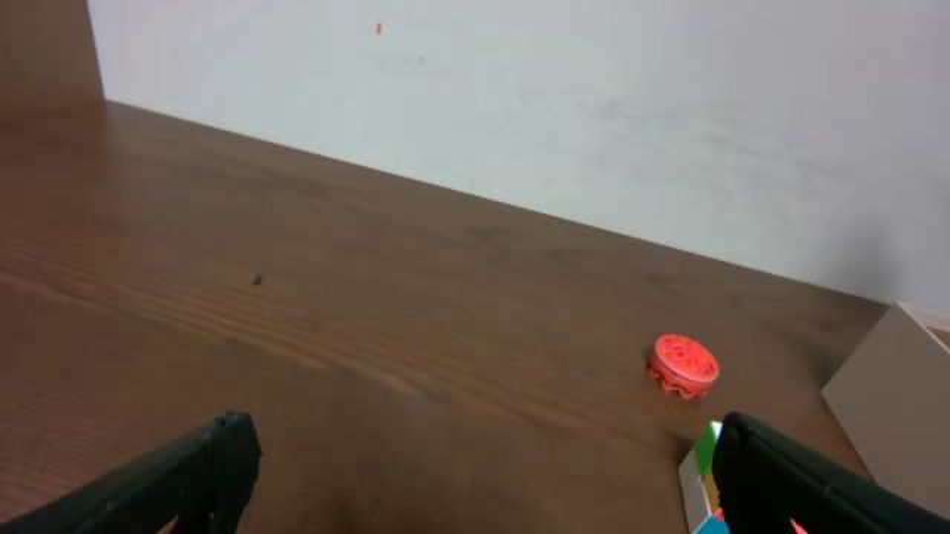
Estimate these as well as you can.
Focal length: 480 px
The Euclidean distance from the gripper fingertips to the orange round toy is 32.6 centimeters.
